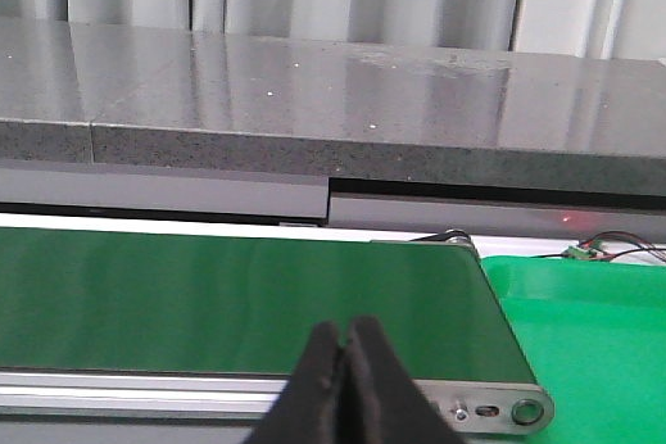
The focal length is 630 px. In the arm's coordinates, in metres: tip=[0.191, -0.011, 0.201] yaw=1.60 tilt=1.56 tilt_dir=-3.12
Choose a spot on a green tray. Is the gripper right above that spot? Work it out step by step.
Green tray: pixel (638, 379)
Where the gripper would land: below the picture
Error right in the picture ≈ 0.213 m
Error up in the picture ≈ 0.266 m
Picture right, in the arm's axes = (cos(yaw), sin(yaw)) = (cos(1.60), sin(1.60)) = (-0.029, 1.000)
Picture up, in the arm's axes = (-sin(yaw), cos(yaw)) = (-1.000, -0.029)
Move = error right * picture right + error up * picture up = 0.213 * (-0.029, 1.000) + 0.266 * (-1.000, -0.029) = (-0.272, 0.205) m
Goal = tip + move = (0.191, -0.011) + (-0.272, 0.205) = (-0.081, 0.194) m
Distance to move = sqrt((-0.272)^2 + 0.205^2) = 0.341 m
Lined up (within 0.02 m)? 0.341 >= 0.02, so no
